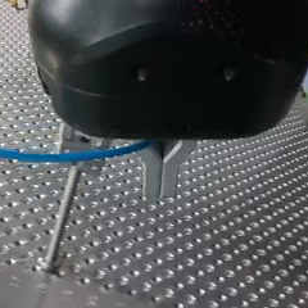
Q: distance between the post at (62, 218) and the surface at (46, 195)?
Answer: 9.7 cm
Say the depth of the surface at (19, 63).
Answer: 57.0 cm
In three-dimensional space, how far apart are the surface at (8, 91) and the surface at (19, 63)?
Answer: 9.0 cm
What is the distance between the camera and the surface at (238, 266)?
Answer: 38.1 cm
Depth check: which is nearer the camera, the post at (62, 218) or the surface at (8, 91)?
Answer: The post at (62, 218)
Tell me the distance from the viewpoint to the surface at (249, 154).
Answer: 57.5 cm
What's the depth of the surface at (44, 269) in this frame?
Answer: 30.3 cm
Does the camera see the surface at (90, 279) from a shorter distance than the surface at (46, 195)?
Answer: Yes
